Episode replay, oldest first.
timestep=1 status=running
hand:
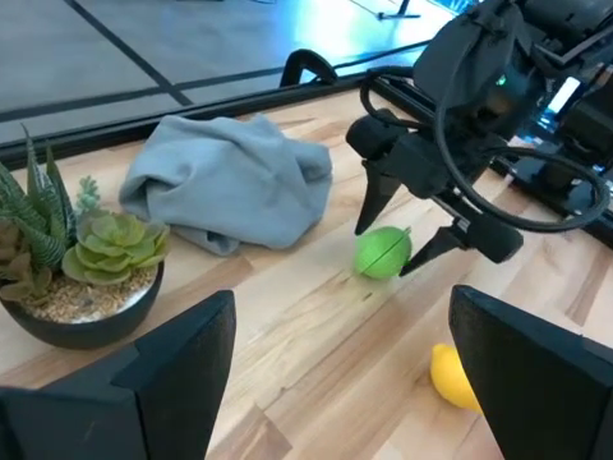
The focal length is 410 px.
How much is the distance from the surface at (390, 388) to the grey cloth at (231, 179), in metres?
0.2
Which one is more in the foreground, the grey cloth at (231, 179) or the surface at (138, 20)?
grey cloth at (231, 179)
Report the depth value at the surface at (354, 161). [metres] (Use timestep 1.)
0.6
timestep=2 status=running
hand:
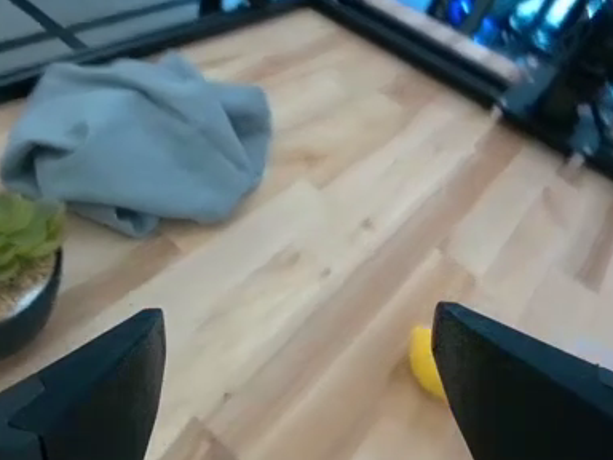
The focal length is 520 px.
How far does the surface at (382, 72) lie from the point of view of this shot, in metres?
0.7
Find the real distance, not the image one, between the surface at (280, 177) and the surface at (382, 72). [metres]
0.3
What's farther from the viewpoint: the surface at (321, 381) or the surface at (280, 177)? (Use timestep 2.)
surface at (280, 177)
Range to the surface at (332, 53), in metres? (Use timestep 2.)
0.7
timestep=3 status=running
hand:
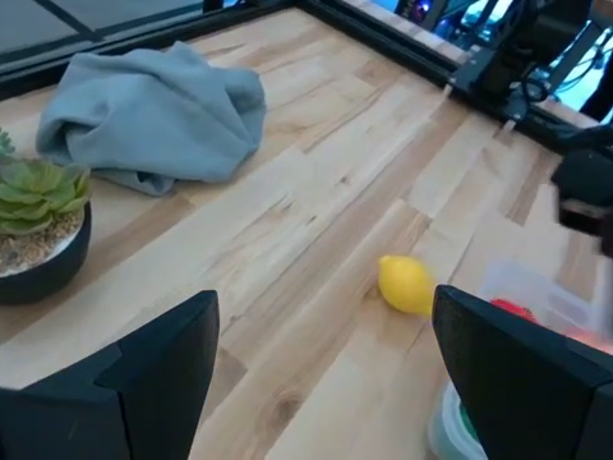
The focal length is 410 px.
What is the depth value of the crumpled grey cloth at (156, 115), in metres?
0.4
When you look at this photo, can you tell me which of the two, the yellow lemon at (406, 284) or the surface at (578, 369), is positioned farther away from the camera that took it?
yellow lemon at (406, 284)
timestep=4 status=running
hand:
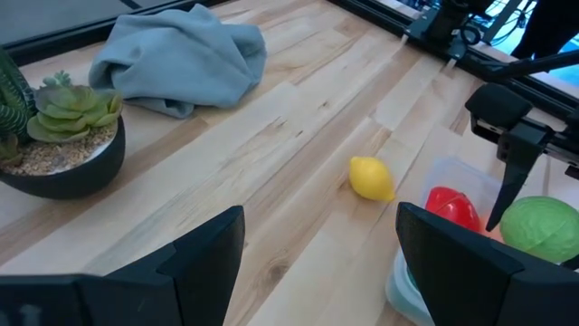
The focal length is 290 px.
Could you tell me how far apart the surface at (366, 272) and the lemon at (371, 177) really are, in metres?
0.1
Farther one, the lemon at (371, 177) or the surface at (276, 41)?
surface at (276, 41)
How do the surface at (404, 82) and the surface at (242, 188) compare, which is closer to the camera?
surface at (242, 188)
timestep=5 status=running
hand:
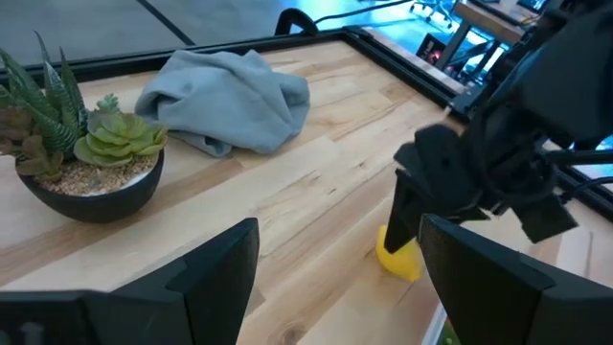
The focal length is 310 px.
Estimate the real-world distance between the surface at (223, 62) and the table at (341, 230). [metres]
0.3
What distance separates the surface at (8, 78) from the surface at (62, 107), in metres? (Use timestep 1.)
0.3
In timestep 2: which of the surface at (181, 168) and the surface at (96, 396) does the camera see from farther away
surface at (181, 168)
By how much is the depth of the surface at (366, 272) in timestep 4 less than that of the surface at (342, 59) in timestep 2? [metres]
0.4
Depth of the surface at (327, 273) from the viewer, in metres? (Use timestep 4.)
0.3
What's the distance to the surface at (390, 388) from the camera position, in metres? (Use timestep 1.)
0.3
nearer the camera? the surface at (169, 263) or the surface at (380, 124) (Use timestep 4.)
surface at (169, 263)
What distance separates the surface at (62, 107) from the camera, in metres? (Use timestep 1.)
1.9
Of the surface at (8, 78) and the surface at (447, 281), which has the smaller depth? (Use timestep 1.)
surface at (447, 281)
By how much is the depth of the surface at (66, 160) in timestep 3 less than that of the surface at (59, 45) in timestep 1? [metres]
1.9
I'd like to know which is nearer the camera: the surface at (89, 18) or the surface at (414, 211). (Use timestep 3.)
surface at (414, 211)
